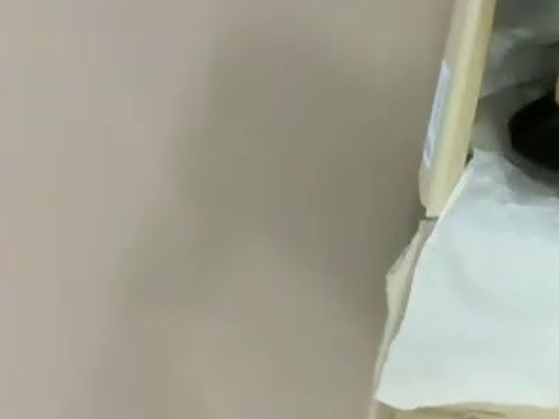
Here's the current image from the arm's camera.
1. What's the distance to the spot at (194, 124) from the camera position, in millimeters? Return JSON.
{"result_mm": 436}
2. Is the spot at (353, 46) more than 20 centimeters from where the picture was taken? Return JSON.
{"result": true}
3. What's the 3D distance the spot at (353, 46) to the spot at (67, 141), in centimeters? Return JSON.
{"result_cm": 20.5}
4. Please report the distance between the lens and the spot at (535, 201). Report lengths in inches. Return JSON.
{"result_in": 12.3}
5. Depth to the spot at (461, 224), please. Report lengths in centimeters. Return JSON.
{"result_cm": 30.7}
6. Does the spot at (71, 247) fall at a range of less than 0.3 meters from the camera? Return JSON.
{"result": false}
